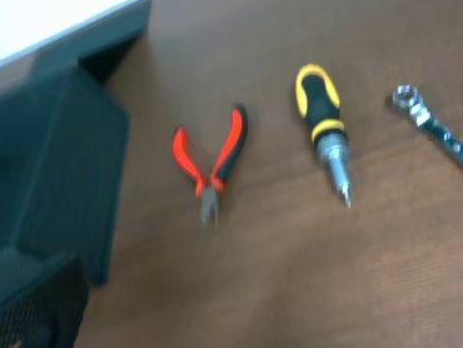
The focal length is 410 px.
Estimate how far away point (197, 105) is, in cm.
39.4
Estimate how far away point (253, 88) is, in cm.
37.9
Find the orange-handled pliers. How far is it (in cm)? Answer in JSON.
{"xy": [210, 185], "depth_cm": 31.3}
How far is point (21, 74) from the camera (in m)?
0.589
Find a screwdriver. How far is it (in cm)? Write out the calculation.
Location: (315, 90)
Opposite edges: (312, 141), (344, 130)
Apparent size = √((344 - 312)² + (141 - 130)²) = 34 px
Physical size ≈ 2.4 cm
Depth = focal length × physical size / apparent size = 410 × 2.4 / 34 = 28.9 cm
